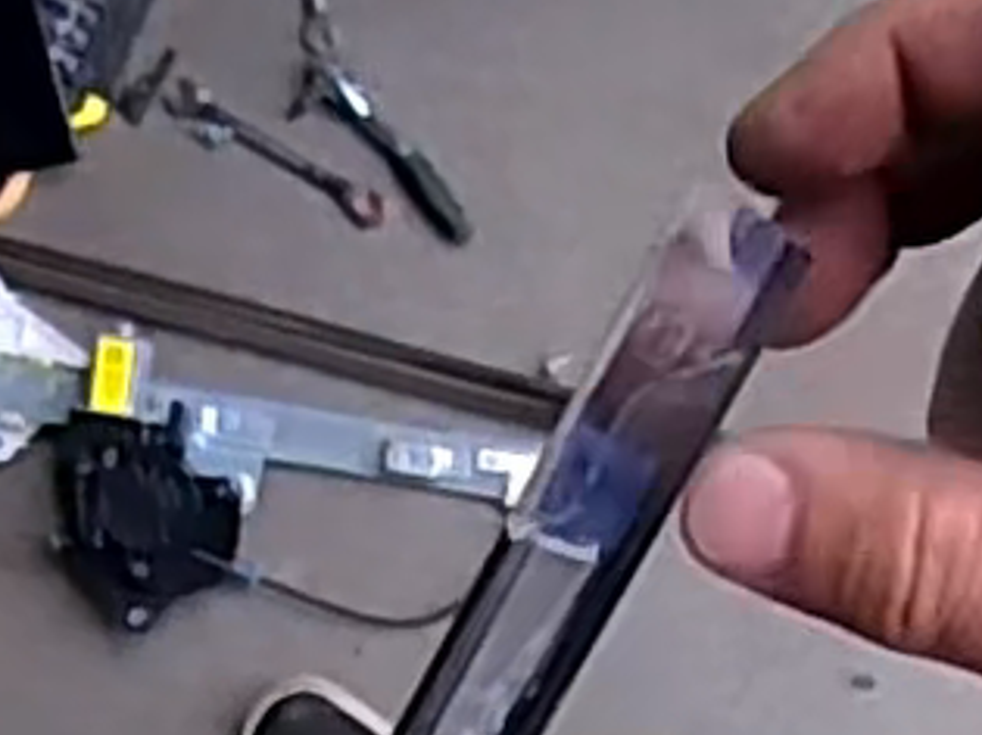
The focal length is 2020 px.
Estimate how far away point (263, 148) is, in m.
1.340
